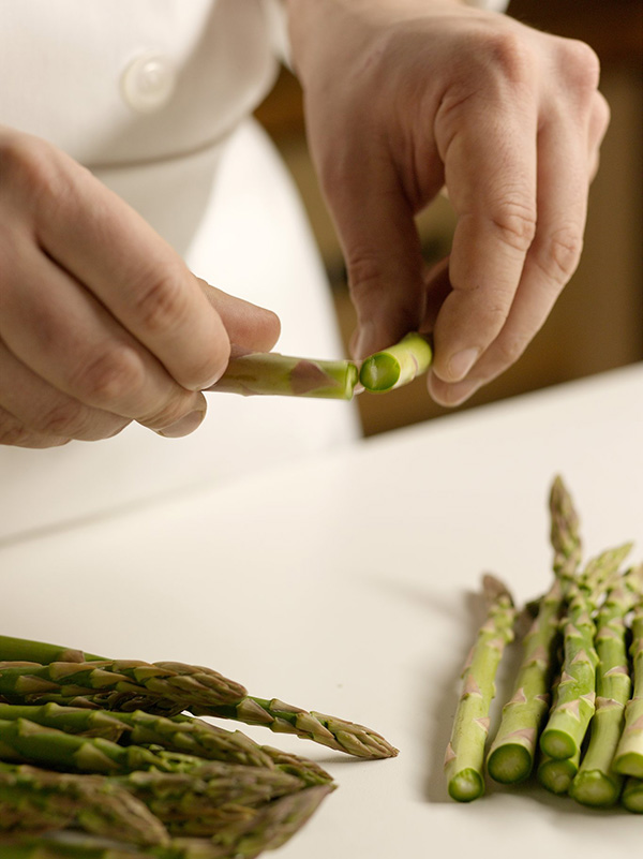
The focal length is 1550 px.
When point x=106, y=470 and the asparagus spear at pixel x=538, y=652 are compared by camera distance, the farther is point x=106, y=470.
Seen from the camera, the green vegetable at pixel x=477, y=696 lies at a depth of 511mm.
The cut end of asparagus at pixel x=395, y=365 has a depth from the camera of 526mm.
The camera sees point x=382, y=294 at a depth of 606mm.
